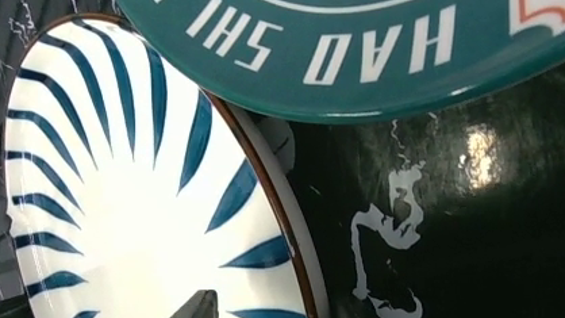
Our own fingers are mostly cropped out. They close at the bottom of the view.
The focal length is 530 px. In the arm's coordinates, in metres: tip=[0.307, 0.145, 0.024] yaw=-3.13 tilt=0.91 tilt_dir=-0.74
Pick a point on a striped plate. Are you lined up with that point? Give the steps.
Striped plate: at (150, 196)
Going straight down, the gripper lands at: (296, 295)
Offset right in the image ≈ -0.073 m
Offset up in the image ≈ 0.018 m
Image right, in the arm's axes = (cos(yaw), sin(yaw)) = (cos(-3.13), sin(-3.13)) = (-1.000, -0.012)
Image up, in the arm's axes = (-sin(yaw), cos(yaw)) = (0.012, -1.000)
Move = offset right × image right + offset up × image up = -0.073 × (-1.000, -0.012) + 0.018 × (0.012, -1.000) = (0.073, -0.017) m
Goal = tip + move = (0.307, 0.145) + (0.073, -0.017) = (0.380, 0.128) m
Distance to move = √(0.073² + (-0.017)²) = 0.075 m
Lined up (within 0.02 m)? 0.075 ≥ 0.02, so no
